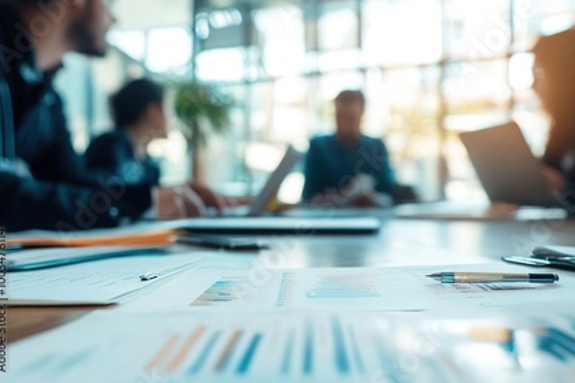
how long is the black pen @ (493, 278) A ruler laid along the black pen @ (493, 278) would read about 14.3 cm.
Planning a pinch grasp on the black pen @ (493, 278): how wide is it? Edge to edge, the black pen @ (493, 278) spans 1.0 cm.
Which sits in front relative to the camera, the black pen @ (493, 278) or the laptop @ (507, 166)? Weighing the black pen @ (493, 278) against the laptop @ (507, 166) for camera distance, the nearer is the black pen.
